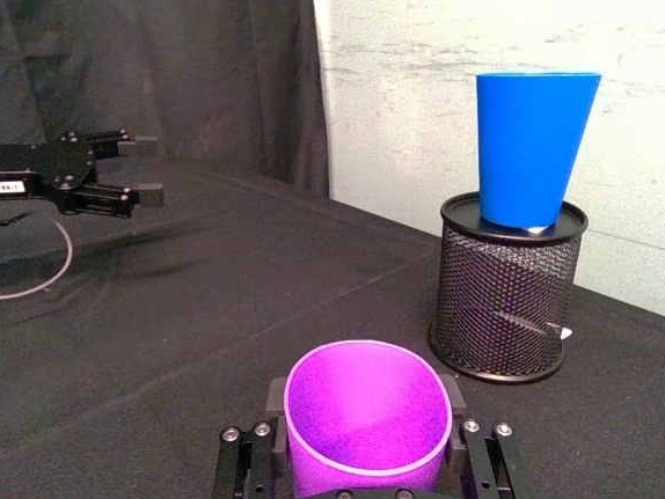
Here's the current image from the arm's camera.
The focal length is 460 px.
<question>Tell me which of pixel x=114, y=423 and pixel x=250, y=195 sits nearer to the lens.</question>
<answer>pixel x=114, y=423</answer>
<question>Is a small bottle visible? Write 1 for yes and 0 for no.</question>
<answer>0</answer>
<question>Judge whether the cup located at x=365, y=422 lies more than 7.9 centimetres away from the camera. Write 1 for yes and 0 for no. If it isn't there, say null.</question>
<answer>1</answer>
